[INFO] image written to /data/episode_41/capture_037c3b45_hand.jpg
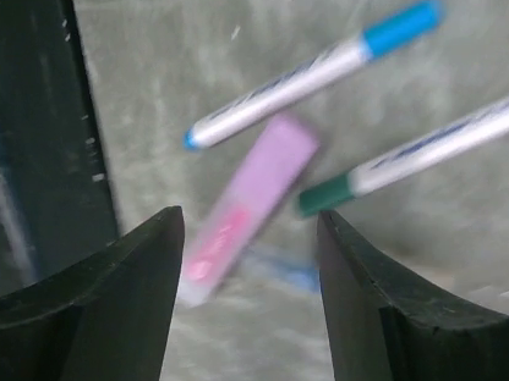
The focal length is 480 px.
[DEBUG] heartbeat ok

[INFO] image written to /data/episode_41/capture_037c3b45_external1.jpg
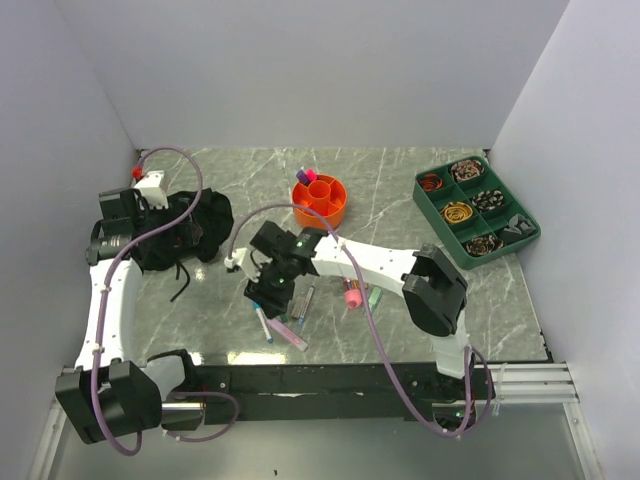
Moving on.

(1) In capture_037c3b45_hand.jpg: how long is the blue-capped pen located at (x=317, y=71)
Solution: About 0.122 metres.
